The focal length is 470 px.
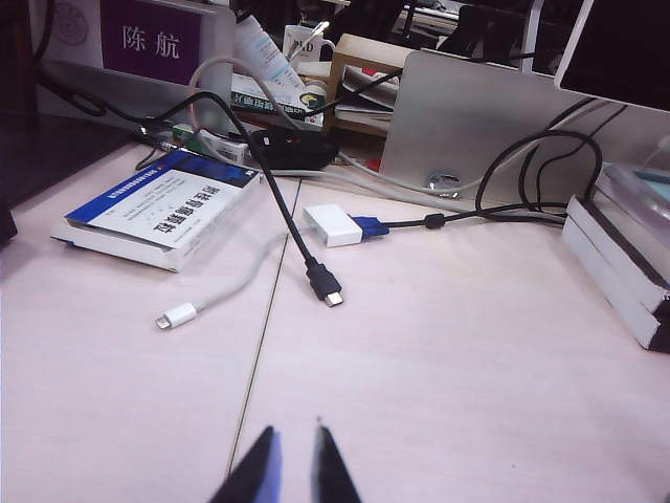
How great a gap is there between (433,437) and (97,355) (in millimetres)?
209

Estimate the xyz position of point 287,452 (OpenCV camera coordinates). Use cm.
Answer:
(-3.1, 10.8, 25.8)

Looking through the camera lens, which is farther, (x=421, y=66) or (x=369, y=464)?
(x=421, y=66)

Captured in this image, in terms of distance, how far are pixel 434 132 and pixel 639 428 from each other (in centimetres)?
38.4

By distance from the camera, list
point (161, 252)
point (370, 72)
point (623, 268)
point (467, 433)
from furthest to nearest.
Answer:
1. point (370, 72)
2. point (623, 268)
3. point (161, 252)
4. point (467, 433)

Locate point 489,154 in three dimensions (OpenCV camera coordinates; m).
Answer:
(0.181, -0.122, 0.591)

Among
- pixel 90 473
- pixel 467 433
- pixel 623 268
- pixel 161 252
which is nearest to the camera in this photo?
pixel 90 473

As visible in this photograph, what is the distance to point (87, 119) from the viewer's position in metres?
0.578

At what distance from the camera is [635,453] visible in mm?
306

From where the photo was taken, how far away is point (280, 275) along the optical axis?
399 millimetres

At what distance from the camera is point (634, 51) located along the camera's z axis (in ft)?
1.254

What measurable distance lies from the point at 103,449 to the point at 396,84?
0.534 meters

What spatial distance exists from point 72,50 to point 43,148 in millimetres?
132

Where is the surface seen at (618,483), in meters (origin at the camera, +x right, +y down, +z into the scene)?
(0.163, 0.137, 0.283)

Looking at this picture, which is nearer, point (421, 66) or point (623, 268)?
point (623, 268)

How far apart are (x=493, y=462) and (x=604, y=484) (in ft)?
0.221

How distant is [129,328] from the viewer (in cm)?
31.5

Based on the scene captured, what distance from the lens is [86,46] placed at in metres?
0.541

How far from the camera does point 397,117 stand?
583 millimetres

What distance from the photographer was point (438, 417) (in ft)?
0.984

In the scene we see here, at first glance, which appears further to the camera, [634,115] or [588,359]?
[634,115]

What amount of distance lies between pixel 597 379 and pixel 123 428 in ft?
1.074

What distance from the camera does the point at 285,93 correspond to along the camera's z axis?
2.085ft
